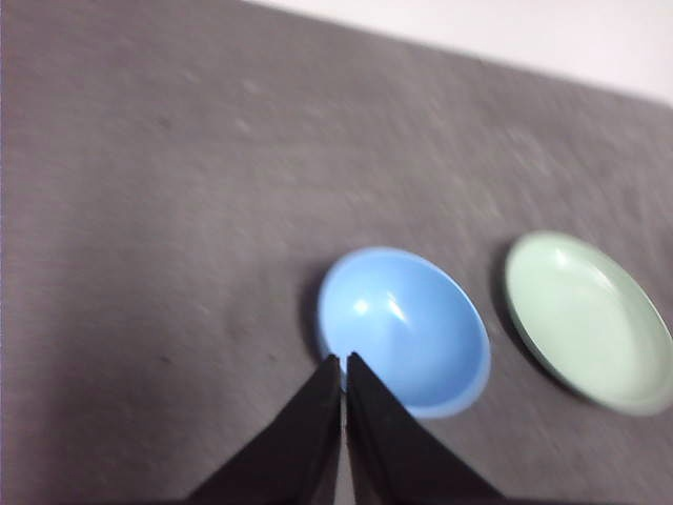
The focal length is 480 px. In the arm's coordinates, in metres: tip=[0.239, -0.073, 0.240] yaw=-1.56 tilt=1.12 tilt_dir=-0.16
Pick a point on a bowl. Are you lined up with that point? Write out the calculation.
Bowl: pixel (405, 328)
Where the gripper would land if it went straight down: below the picture
Offset right in the picture ~ 0.123 m
Offset up in the picture ~ 0.163 m
Picture right, in the arm's axes = (cos(yaw), sin(yaw)) = (cos(-1.56), sin(-1.56)) = (0.011, -1.000)
Picture up, in the arm's axes = (-sin(yaw), cos(yaw)) = (1.000, 0.011)
Move = offset right * picture right + offset up * picture up = 0.123 * (0.011, -1.000) + 0.163 * (1.000, 0.011) = (0.164, -0.121) m
New position = tip + move = (0.239, -0.073) + (0.164, -0.121) = (0.403, -0.194) m
Distance to move = sqrt(0.164**2 + (-0.121)**2) = 0.204 m
Lined up (within 0.02 m)? 0.204 >= 0.02, so no
